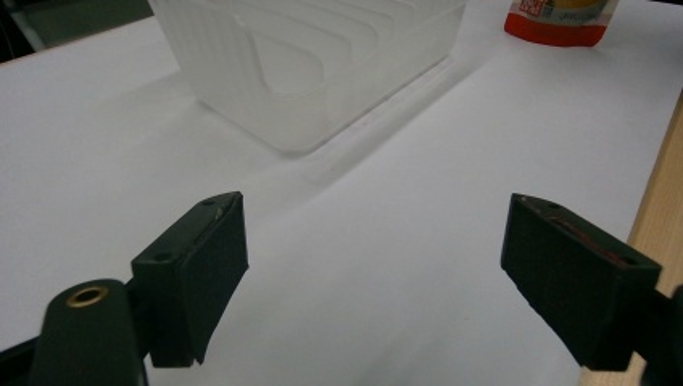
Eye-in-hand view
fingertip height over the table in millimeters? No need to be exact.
About 71 mm

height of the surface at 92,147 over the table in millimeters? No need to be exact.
About 0 mm

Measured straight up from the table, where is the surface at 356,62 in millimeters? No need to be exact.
About 53 mm

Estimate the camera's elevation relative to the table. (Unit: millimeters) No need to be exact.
About 160 mm

